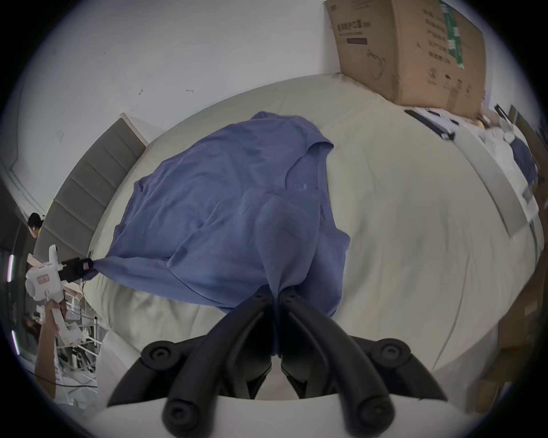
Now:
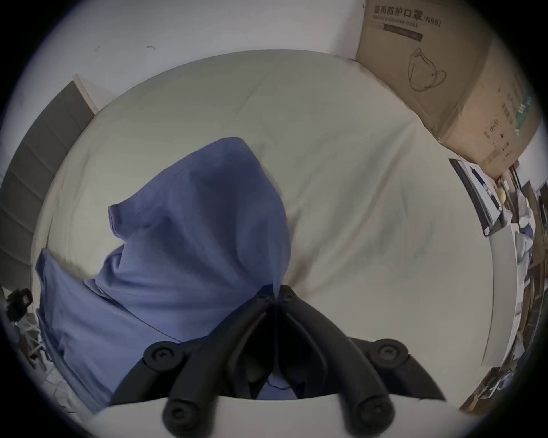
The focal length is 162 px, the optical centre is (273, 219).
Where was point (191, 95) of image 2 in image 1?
[243, 115]
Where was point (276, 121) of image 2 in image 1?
[293, 116]
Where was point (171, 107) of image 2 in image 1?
[233, 121]
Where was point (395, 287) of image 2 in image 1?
[355, 148]
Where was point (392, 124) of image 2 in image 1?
[354, 103]
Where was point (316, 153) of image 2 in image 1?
[312, 121]
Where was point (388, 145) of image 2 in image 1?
[348, 112]
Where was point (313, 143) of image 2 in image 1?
[310, 119]
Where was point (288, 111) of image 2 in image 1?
[298, 112]
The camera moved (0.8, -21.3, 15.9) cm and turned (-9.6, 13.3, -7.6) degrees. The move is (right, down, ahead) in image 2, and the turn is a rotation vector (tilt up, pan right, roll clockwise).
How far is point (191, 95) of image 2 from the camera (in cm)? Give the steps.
In image 1: (243, 115)
Lens distortion: too large to triangulate
Depth ≈ 22.8 cm
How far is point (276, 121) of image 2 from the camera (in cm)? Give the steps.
In image 1: (293, 116)
Lens distortion: too large to triangulate
Depth ≈ 17.5 cm
